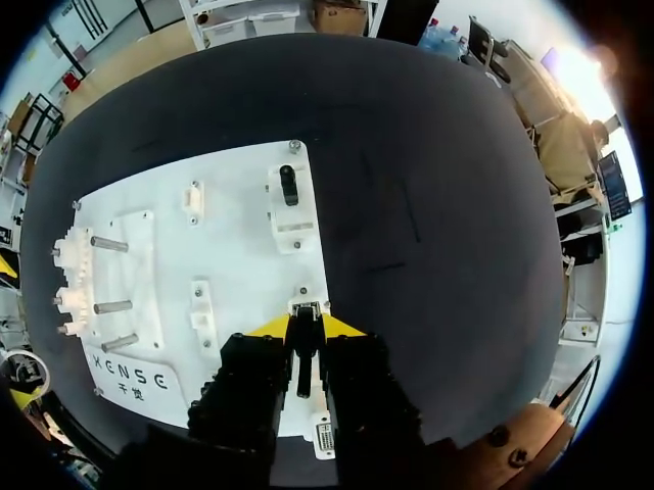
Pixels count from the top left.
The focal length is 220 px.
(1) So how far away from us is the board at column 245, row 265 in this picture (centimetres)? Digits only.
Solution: 14.9
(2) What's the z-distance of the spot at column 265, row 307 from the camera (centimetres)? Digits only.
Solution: 14.4
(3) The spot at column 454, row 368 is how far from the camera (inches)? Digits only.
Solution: 5.8
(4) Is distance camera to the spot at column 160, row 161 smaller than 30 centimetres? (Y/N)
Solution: Y
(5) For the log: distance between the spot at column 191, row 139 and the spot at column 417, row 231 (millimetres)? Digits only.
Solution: 222
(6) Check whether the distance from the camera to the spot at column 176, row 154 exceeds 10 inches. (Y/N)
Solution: N
